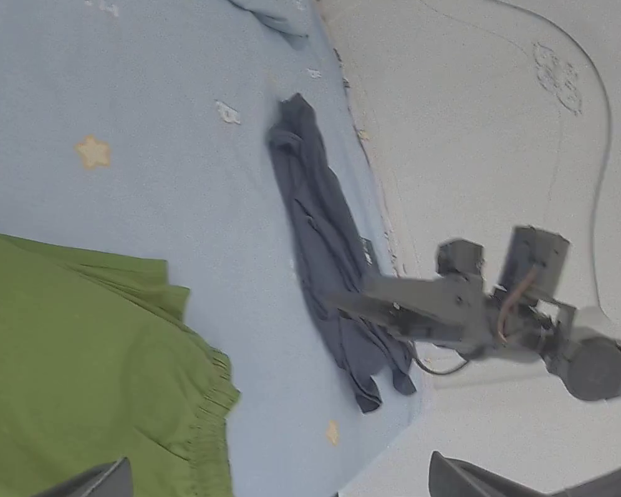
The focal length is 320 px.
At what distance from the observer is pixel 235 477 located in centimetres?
26.8

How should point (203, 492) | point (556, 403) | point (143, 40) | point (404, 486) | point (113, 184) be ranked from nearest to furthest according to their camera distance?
point (203, 492)
point (113, 184)
point (143, 40)
point (556, 403)
point (404, 486)

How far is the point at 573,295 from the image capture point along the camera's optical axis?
2.011 feet

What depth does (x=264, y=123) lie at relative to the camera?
52.9cm

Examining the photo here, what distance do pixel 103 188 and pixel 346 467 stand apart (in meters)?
0.477

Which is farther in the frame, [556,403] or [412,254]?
[412,254]

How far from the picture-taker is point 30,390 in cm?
14.3

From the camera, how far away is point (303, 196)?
1.718ft

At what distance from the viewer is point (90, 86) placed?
282 millimetres

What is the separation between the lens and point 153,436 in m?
0.200

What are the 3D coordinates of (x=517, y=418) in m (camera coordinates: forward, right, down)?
(0.620, 0.497, 0.374)

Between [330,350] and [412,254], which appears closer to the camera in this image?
[330,350]

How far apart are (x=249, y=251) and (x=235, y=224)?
1.49 inches

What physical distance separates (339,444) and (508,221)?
2.076 feet

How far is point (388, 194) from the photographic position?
90.0 centimetres

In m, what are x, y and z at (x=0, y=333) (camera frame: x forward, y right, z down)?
(0.142, -0.190, 0.045)

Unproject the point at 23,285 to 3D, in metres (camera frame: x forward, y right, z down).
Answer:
(0.162, -0.185, 0.017)

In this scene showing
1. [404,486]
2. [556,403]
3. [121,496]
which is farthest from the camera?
[404,486]

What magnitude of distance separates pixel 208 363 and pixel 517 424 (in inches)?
29.58

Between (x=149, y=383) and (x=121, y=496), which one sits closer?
(x=121, y=496)

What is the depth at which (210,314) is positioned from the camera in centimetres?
31.9

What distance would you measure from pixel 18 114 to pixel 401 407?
0.744 m

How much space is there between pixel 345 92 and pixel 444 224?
48.0 cm
